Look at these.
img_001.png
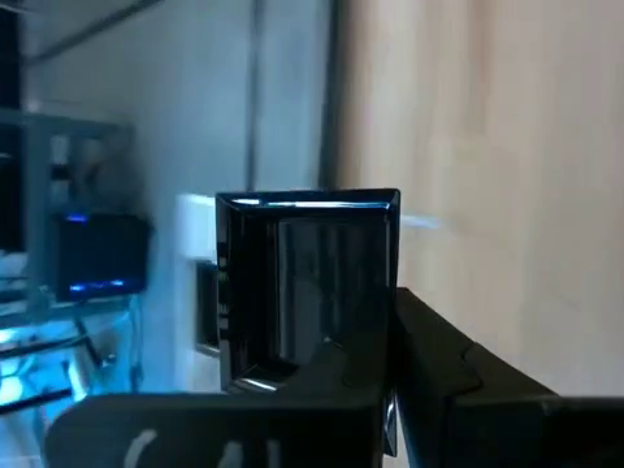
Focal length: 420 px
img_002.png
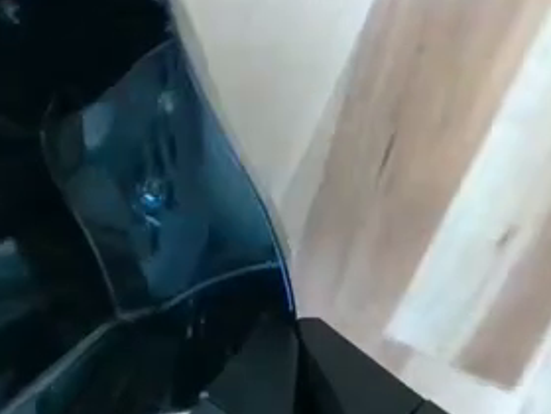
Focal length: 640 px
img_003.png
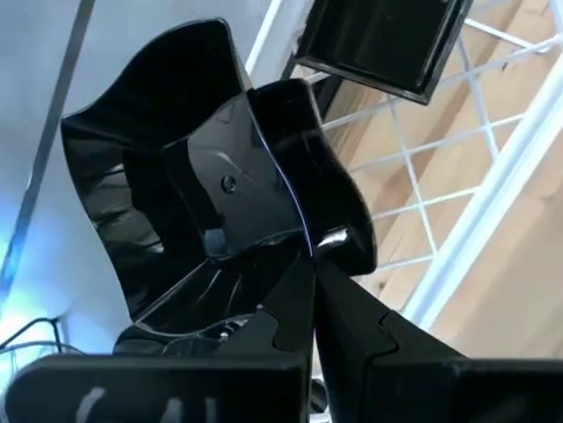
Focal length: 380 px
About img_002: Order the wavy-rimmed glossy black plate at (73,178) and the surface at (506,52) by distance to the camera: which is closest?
the wavy-rimmed glossy black plate at (73,178)
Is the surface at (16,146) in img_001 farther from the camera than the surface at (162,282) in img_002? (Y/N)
Y
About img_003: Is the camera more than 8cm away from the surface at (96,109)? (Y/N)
Y
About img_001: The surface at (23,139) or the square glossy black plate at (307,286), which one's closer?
the square glossy black plate at (307,286)
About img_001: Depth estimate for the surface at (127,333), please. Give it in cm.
304cm
